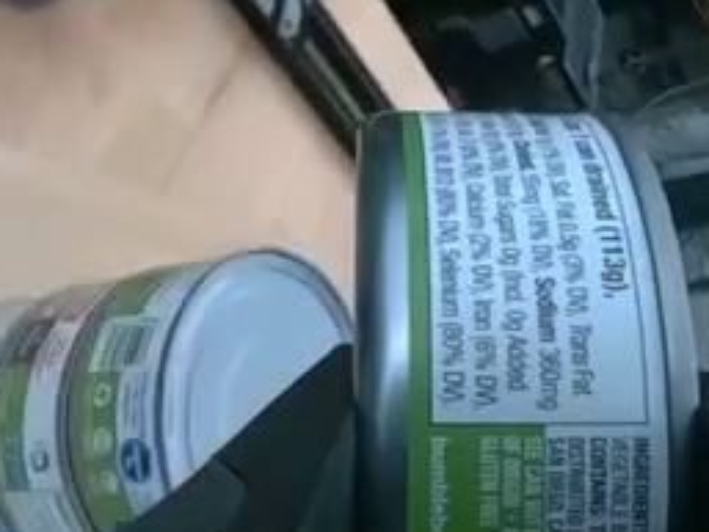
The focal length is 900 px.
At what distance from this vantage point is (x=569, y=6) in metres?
2.319

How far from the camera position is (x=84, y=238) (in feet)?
1.133

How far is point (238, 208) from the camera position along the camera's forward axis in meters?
0.645

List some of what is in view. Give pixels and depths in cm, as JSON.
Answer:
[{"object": "green-label tin", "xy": [517, 423], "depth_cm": 8.3}]

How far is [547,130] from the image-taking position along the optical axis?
0.334 feet

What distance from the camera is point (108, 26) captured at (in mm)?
567

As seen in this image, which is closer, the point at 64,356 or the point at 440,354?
the point at 440,354

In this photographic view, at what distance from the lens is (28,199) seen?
327 mm

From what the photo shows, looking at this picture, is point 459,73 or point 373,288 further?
point 459,73

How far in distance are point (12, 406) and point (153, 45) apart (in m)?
0.412

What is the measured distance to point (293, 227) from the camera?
2.275ft

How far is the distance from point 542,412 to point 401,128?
3.7cm

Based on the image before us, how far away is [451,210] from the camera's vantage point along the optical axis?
92 millimetres

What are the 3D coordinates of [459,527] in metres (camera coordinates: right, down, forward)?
(0.010, 0.024, 0.082)

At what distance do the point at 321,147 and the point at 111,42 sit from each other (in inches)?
8.52

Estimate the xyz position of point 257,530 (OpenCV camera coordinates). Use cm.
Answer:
(-0.7, 1.9, 6.4)

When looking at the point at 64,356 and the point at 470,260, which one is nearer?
the point at 470,260
